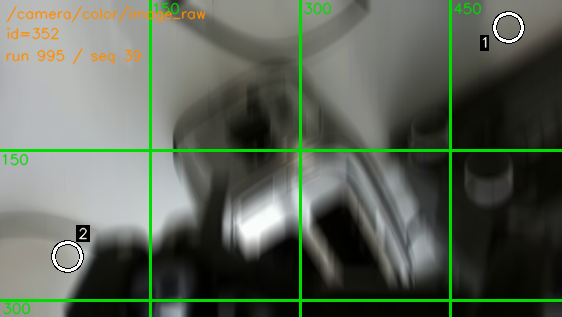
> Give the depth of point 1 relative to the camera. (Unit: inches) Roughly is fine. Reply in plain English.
From the lens, point 1 is about 20 in away.
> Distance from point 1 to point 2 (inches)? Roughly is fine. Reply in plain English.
As the crow flies, point 2 to point 1 is 24 in.
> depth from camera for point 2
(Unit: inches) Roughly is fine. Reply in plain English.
Point 2 appears at a camera distance of 18 in.
